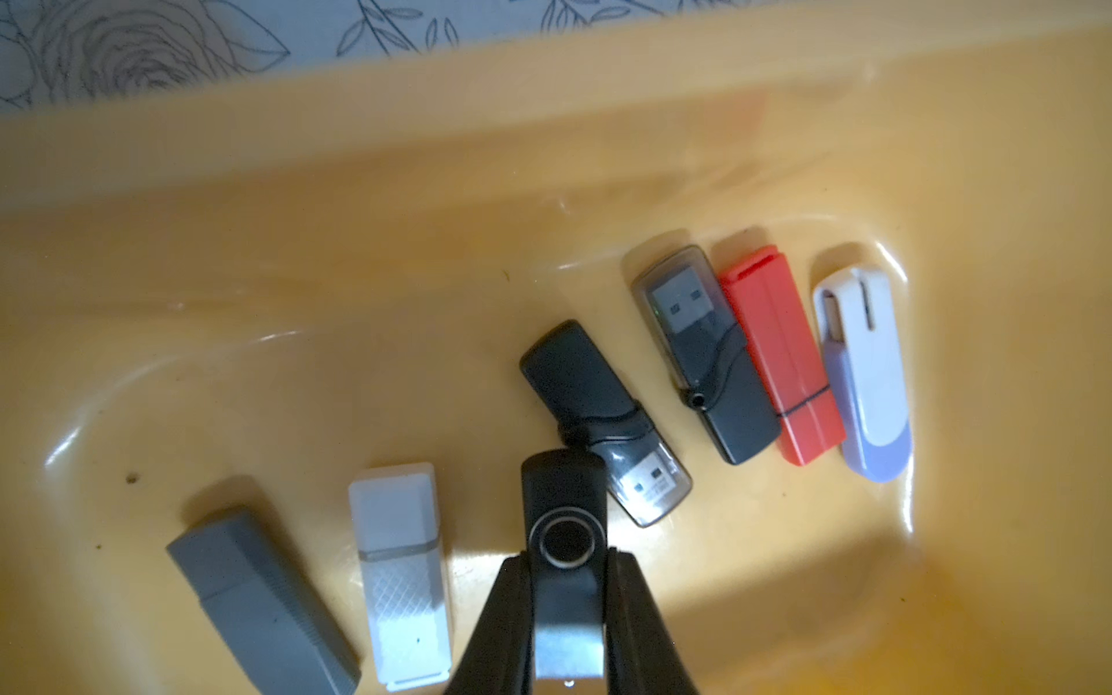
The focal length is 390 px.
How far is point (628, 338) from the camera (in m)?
0.097
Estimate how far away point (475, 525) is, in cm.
9.9
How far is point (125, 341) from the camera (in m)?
0.079
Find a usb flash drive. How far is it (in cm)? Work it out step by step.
Location: (689, 314)
Endpoints: (663, 259), (755, 454)
Span in pixels = √((755 − 663)² + (454 − 259)²) = 216 px
True span ≈ 5.5 cm
Depth = focal length × true span / span in pixels = 390 × 5.5 / 216 = 9.9 cm
